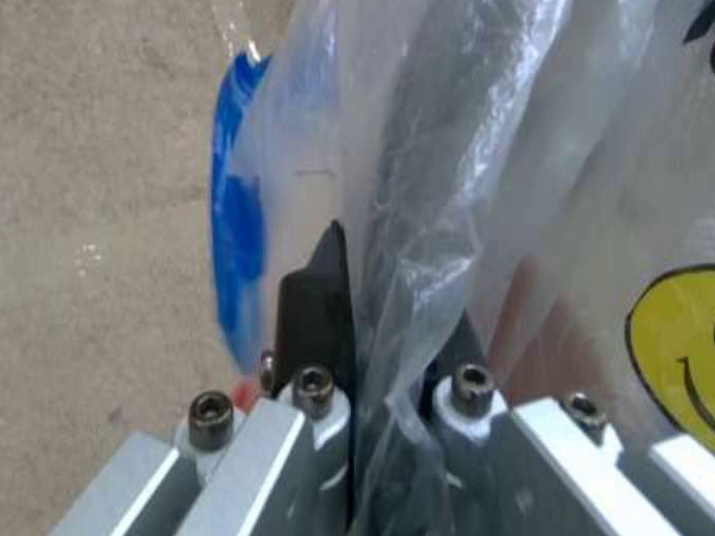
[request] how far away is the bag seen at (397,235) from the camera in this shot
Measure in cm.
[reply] About 11.1cm.
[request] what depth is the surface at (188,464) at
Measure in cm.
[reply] The camera is 8.0cm from the surface at (188,464).
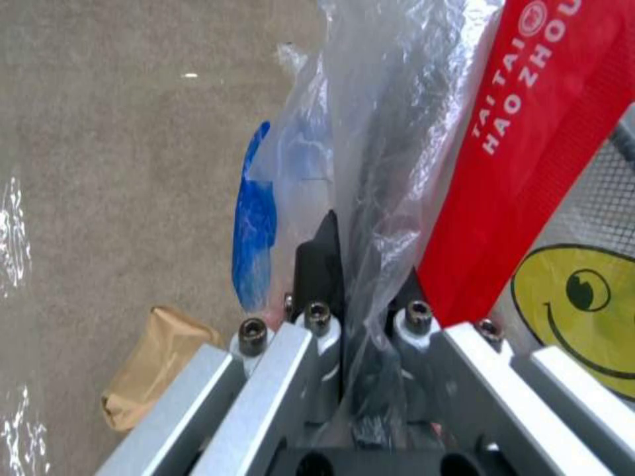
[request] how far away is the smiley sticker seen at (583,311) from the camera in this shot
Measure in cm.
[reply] About 17.3cm.
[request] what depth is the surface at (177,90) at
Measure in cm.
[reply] The camera is 65.6cm from the surface at (177,90).
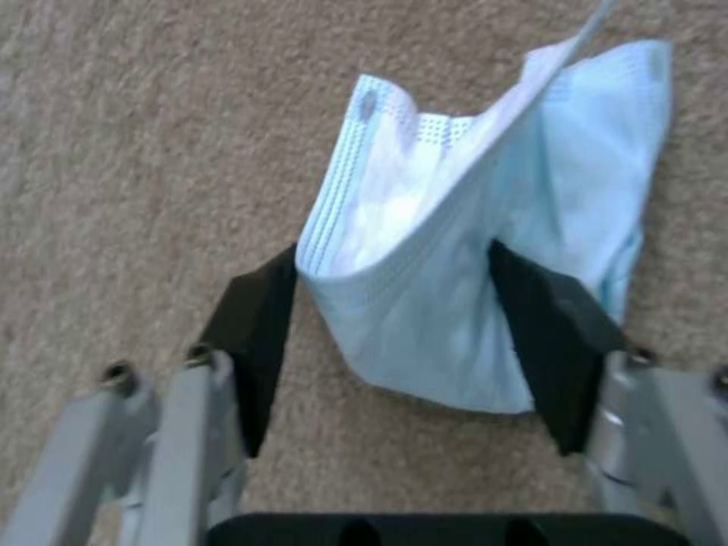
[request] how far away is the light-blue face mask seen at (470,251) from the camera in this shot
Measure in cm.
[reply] About 11.9cm.
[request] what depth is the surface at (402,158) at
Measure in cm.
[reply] The camera is 12.5cm from the surface at (402,158).
